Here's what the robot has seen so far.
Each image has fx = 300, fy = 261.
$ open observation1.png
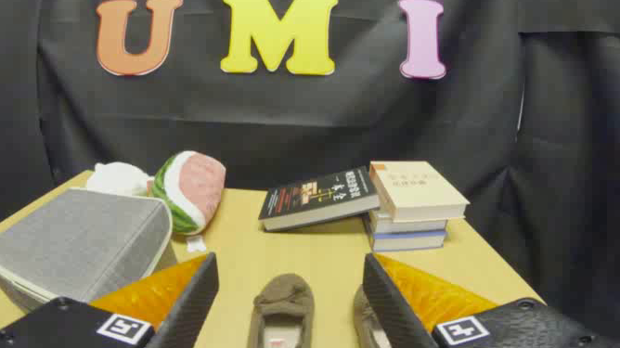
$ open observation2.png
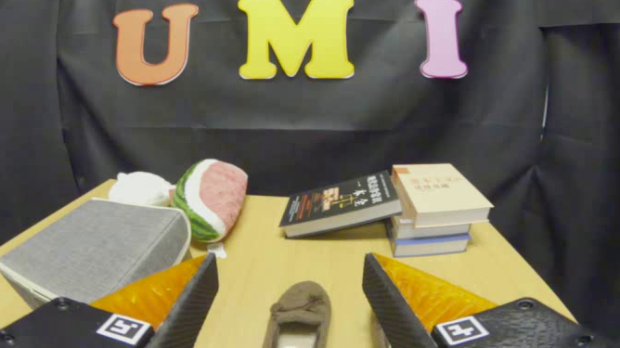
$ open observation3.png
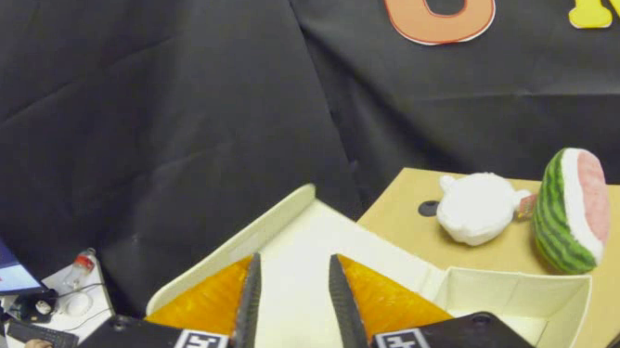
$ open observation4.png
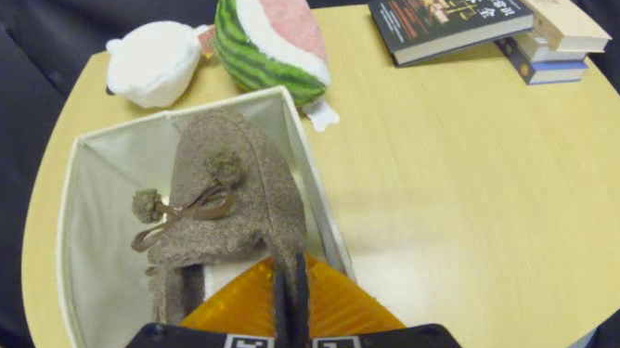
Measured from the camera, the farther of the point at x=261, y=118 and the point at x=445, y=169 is the point at x=445, y=169.
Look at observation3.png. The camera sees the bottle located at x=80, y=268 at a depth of 74.0 centimeters.
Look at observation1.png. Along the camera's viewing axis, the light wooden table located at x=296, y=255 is 56.9 centimeters out.
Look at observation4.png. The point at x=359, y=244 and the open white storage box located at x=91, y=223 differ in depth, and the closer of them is the open white storage box located at x=91, y=223.
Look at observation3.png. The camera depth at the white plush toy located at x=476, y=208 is 48.1 centimeters.
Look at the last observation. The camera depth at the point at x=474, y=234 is 30.1 centimeters.
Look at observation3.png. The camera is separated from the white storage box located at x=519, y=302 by 29.3 centimeters.
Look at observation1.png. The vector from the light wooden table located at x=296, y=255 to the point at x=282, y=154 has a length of 45.5 centimeters.
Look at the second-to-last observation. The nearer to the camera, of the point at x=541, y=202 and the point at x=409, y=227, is the point at x=541, y=202.
